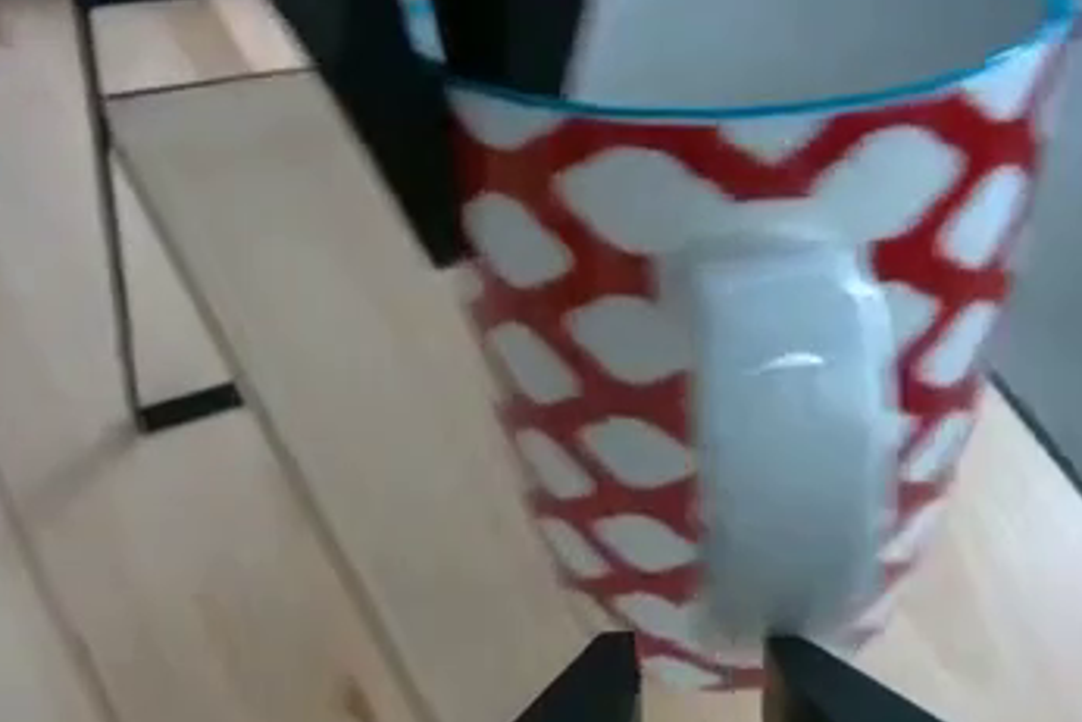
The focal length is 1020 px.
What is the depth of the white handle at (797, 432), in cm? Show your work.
True size ≈ 2.0 cm
Edge pixels: (698, 445), (897, 421)
Size in pixels = √((897 - 698)² + (445 - 421)²) = 200 px
Depth = focal length · true size / size in pixels = 1020 · 2.0 / 200 = 10.2 cm
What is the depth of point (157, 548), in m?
0.359
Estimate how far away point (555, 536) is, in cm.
17.0
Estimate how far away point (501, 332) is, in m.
0.138
